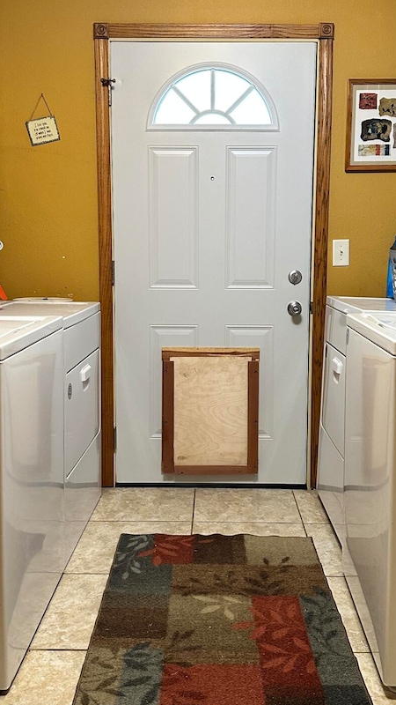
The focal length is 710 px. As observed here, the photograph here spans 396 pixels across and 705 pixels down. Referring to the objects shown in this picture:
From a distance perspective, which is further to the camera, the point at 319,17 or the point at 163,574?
the point at 319,17

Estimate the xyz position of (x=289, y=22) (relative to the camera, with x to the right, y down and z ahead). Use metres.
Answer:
(0.40, -1.43, 3.01)

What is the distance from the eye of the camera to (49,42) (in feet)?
10.0

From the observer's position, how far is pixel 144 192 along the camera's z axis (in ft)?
10.3

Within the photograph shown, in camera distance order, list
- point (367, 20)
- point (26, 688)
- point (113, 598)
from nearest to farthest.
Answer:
point (26, 688)
point (113, 598)
point (367, 20)

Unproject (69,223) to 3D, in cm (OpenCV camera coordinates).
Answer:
(-58, -58, 318)

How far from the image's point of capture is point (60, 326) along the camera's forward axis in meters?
2.36

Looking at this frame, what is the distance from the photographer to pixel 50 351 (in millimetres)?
2225

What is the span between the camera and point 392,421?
68.4 inches

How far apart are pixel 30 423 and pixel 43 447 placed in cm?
19

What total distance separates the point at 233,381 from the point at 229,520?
0.63m

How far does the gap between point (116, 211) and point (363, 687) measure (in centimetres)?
214

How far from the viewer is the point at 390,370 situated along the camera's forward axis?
176cm

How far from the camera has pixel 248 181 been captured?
3.12 m

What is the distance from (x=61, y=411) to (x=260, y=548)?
90 centimetres

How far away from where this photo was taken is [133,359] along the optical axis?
10.7 feet

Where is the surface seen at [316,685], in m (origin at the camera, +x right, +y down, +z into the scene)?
(0.30, 0.85, 1.85)

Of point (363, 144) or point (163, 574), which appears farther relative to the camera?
point (363, 144)

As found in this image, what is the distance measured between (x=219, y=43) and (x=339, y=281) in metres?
1.17

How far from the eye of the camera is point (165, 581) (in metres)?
2.41

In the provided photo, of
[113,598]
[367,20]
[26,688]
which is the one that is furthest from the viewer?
[367,20]

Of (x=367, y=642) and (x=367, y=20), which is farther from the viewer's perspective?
(x=367, y=20)

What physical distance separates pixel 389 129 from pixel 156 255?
1177 mm
